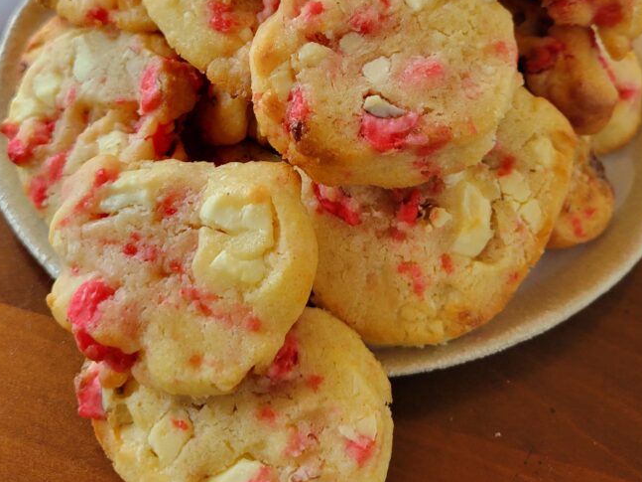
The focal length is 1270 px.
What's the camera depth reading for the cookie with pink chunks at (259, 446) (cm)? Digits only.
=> 33.1
